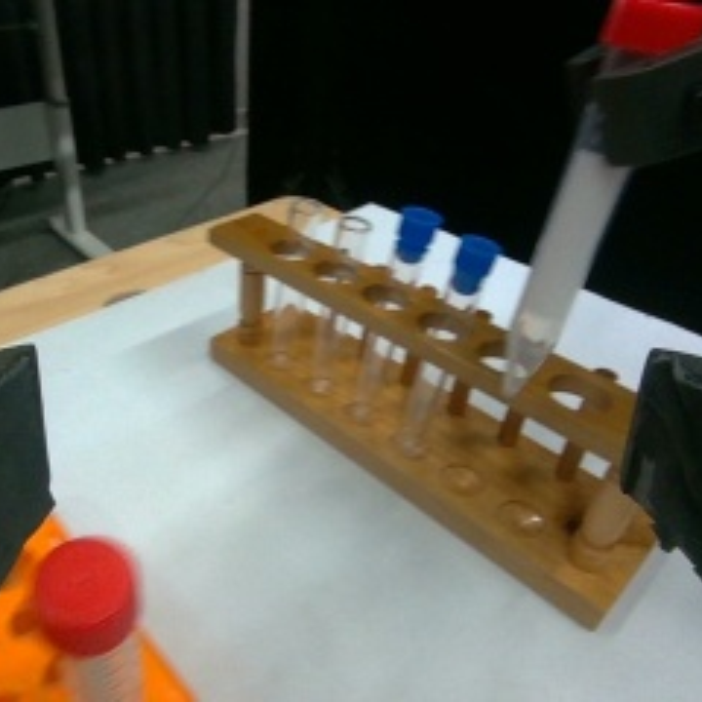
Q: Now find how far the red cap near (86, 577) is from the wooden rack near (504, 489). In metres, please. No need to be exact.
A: 0.22
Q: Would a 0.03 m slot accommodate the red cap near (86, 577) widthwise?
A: yep
